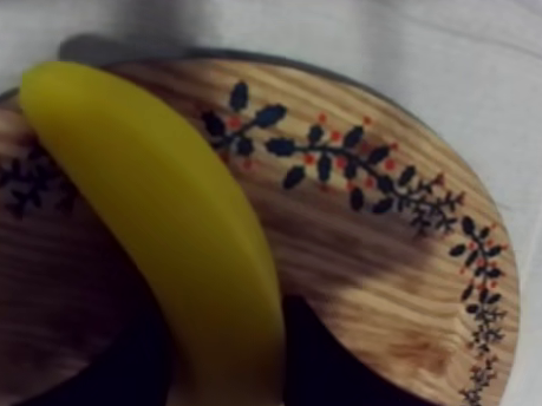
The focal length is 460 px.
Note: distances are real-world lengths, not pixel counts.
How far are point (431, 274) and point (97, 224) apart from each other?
0.376 feet

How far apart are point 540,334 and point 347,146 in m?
0.177

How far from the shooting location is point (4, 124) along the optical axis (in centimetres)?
9.7

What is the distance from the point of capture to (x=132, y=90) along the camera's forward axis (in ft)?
0.326

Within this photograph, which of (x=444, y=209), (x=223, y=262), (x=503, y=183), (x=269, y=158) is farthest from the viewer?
(x=503, y=183)

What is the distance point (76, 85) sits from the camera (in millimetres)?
93

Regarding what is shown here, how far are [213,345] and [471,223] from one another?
0.337ft

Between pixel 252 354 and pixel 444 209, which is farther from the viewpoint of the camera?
pixel 444 209

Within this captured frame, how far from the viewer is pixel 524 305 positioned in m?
0.200

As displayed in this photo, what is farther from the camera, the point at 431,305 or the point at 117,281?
the point at 431,305

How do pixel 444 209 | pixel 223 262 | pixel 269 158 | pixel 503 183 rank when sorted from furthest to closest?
pixel 503 183
pixel 444 209
pixel 269 158
pixel 223 262

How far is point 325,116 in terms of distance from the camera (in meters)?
0.124

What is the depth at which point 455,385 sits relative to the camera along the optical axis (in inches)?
7.34

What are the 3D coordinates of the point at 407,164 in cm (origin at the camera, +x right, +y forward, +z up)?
(4.2, 13.8, 1.2)

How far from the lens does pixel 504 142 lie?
163 millimetres

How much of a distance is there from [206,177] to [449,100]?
95 millimetres

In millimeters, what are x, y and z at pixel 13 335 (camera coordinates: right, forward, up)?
(-77, 118, -40)

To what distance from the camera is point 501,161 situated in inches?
6.50

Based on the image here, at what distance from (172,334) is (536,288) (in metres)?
0.182

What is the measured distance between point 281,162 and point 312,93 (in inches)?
0.81

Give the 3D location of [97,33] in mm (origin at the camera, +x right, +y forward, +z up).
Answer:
(-44, 106, 44)

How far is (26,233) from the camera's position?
10.9 cm

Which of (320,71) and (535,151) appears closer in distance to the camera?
(320,71)
